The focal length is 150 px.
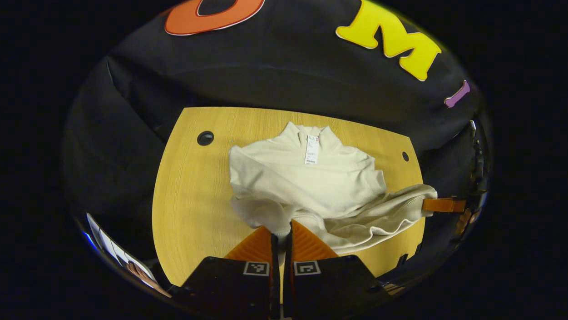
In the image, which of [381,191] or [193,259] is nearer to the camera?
[193,259]

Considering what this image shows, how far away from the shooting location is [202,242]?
223 mm

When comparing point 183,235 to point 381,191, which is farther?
point 381,191

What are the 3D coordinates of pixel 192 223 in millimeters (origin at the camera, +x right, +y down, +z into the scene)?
(-192, 151, 233)

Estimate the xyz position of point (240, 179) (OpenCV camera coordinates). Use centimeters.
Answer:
(-8.8, 4.4, 28.3)

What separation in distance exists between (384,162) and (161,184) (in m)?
0.624

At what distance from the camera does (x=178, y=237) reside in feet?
0.692

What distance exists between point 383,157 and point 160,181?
0.634 metres

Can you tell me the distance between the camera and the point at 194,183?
275 millimetres

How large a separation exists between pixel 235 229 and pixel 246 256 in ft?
0.685

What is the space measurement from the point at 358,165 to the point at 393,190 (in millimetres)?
163

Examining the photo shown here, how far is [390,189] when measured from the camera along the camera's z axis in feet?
1.102

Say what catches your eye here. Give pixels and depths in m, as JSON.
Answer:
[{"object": "wooden bench", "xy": [193, 201], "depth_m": 0.255}]

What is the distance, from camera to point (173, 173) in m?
0.271

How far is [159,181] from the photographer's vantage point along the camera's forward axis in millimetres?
251

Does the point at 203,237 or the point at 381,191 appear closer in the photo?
the point at 203,237

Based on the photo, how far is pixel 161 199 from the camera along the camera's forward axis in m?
0.235

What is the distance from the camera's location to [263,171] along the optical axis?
0.944 feet
